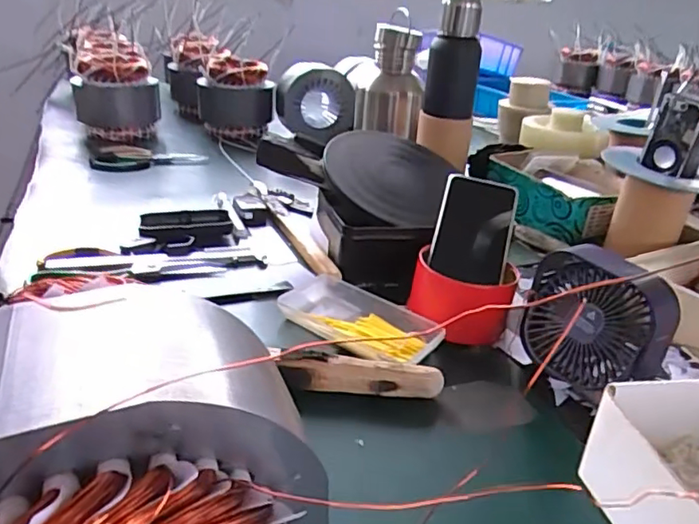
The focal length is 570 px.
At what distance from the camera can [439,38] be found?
0.836m

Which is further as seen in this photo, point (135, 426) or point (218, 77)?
point (218, 77)

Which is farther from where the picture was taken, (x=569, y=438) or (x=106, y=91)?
(x=106, y=91)

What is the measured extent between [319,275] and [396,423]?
0.215 m

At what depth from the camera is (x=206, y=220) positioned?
738mm

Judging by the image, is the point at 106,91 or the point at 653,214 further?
the point at 106,91

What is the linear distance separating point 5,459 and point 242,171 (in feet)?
2.890

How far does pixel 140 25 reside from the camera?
1419mm

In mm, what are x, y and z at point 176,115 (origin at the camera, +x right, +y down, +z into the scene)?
(-377, -319, 1264)

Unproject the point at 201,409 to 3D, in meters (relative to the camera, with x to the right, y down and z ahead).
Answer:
(-0.045, 0.045, 0.177)

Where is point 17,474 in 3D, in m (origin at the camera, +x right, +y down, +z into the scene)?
(-0.092, 0.059, 0.162)

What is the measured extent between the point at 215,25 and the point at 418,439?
1.223m

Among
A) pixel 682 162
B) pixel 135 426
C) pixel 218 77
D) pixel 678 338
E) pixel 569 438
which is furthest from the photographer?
pixel 218 77

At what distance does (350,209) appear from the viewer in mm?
699

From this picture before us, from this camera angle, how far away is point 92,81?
3.456 feet

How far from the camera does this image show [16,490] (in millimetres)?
164

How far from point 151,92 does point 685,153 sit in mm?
948

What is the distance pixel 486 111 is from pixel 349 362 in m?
1.183

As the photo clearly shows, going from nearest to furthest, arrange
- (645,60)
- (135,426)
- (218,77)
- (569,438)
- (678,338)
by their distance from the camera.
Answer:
(135,426)
(569,438)
(678,338)
(218,77)
(645,60)

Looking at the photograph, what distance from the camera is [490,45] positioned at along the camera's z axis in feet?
5.087

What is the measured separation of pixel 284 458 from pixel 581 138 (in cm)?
94.1

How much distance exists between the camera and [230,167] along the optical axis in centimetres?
102.0

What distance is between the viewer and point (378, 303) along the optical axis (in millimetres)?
596
